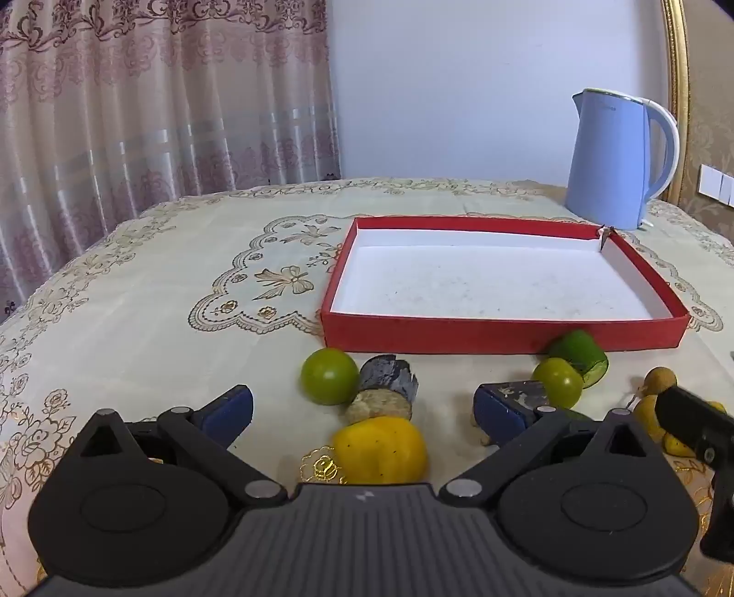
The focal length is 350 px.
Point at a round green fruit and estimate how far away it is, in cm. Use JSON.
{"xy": [330, 374], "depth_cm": 19.2}
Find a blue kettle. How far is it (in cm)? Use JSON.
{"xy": [610, 187], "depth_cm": 43.1}
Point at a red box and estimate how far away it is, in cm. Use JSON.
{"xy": [531, 264], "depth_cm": 34.0}
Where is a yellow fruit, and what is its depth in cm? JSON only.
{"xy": [380, 450], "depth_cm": 15.1}
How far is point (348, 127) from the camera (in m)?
1.284
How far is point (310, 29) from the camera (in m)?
1.040
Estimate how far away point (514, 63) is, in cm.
87.6
